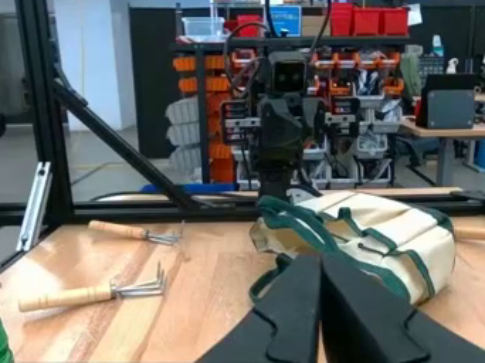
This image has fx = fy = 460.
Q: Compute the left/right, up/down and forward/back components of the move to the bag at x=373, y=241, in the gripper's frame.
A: 3.7in to the right / 6.4in down / 13.2in forward.
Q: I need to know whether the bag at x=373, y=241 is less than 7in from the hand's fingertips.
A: Nope.
